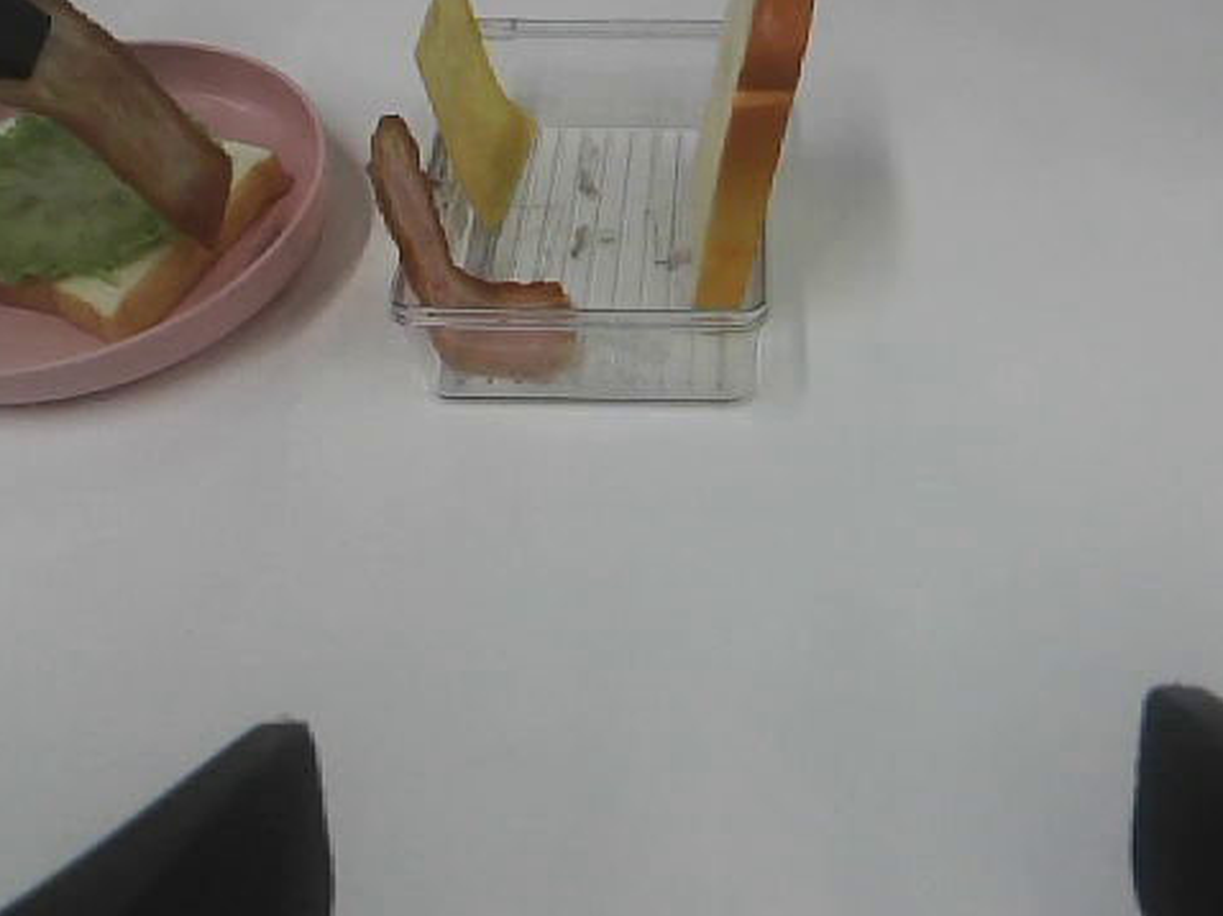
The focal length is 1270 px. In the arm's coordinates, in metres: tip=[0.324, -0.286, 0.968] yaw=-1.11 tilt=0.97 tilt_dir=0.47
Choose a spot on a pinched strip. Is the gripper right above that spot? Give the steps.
Pinched strip: pixel (88, 83)
Where the gripper would land: below the picture
Offset right in the picture ≈ -0.210 m
Offset up in the picture ≈ 0.319 m
Picture right, in the arm's axes = (cos(yaw), sin(yaw)) = (cos(-1.11), sin(-1.11)) = (0.445, -0.896)
Picture up, in the arm's axes = (-sin(yaw), cos(yaw)) = (0.896, 0.445)
Move = offset right × picture right + offset up × picture up = -0.210 × (0.445, -0.896) + 0.319 × (0.896, 0.445) = (0.192, 0.330) m
New position = tip + move = (0.324, -0.286) + (0.192, 0.330) = (0.516, 0.044) m
Length of the move = √(0.192² + 0.330²) = 0.382 m
Lined up (within 0.02 m)? 0.382 ≥ 0.02, so no
